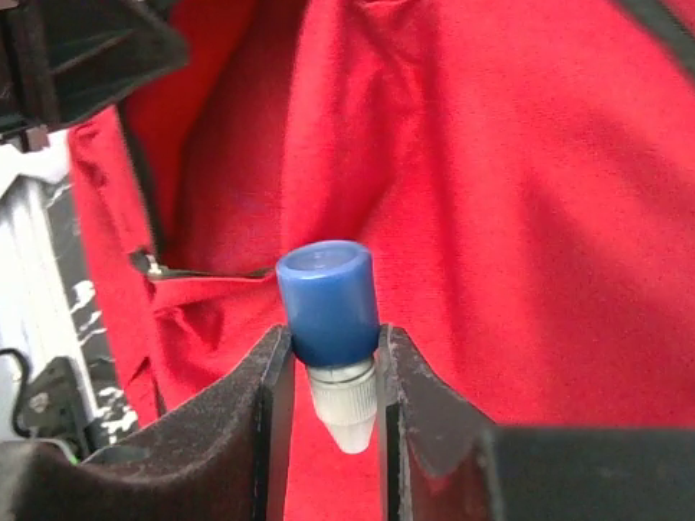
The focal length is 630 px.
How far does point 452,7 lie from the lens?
229 millimetres

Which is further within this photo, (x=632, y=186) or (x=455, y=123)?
(x=455, y=123)

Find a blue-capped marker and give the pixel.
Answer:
[330, 300]

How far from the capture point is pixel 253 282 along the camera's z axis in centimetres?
31.0

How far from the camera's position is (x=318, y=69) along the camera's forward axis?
0.239 meters

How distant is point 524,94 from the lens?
215mm

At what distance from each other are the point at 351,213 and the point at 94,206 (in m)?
0.230

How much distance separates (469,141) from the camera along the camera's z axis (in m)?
0.235

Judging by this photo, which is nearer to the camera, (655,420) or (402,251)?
(655,420)

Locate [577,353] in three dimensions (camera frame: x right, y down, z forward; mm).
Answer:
(80, 32, 213)

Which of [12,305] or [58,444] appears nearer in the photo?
[58,444]

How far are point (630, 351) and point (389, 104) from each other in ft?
0.448

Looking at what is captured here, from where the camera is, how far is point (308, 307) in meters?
0.130

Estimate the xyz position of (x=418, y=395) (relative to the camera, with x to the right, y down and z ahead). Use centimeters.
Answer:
(1.1, 2.1, 9.7)

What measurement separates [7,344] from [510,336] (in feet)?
1.685

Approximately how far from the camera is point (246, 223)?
338mm

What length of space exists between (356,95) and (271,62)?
123mm

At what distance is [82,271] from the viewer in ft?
1.767
